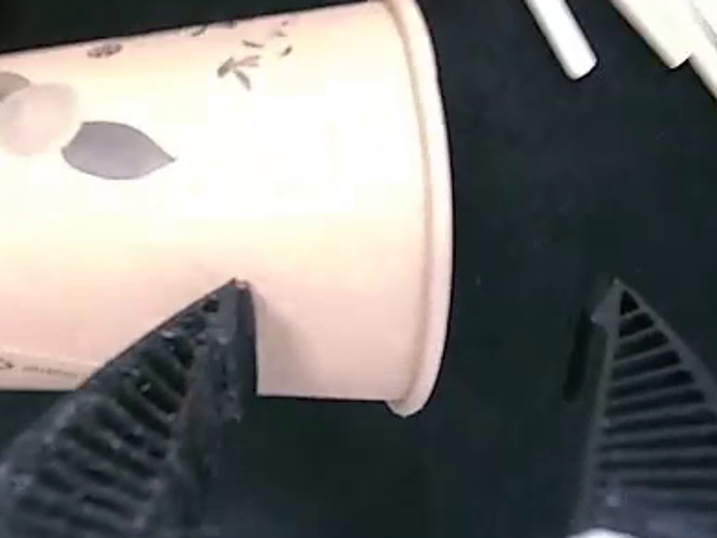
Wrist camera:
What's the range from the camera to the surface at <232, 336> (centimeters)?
11.7 cm
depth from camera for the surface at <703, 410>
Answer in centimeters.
10.1 cm
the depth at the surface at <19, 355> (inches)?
5.5 in
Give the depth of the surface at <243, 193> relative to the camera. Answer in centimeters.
13.1 cm
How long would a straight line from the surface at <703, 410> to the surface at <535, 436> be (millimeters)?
108 mm
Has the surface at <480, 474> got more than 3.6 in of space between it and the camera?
yes
